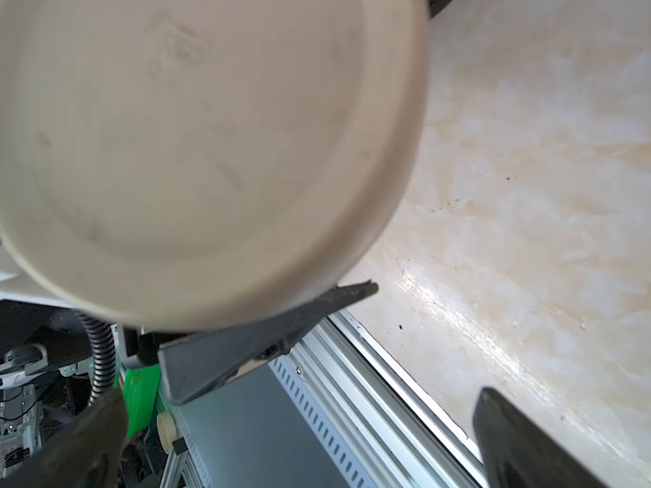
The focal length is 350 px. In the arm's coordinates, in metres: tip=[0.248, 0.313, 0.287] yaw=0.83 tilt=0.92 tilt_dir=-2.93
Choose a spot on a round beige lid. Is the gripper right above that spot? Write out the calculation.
Round beige lid: pixel (197, 119)
Going straight down, the gripper lands at: (553, 289)
Offset right in the image ~ 0.020 m (measured parallel to the ground, though from here the point appears left of the landing spot)
Offset up in the image ~ 0.063 m
Image right, in the arm's axes = (cos(yaw), sin(yaw)) = (cos(0.83), sin(0.83)) = (0.675, 0.738)
Image up, in the arm's axes = (-sin(yaw), cos(yaw)) = (-0.738, 0.675)
Move = offset right * image right + offset up * image up = 0.020 * (0.675, 0.738) + 0.063 * (-0.738, 0.675) = (-0.033, 0.057) m
Goal = tip + move = (0.248, 0.313) + (-0.033, 0.057) = (0.215, 0.370) m
Length of the move = sqrt((-0.033)**2 + 0.057**2) = 0.066 m
Lined up (within 0.02 m)? 0.066 >= 0.02, so no
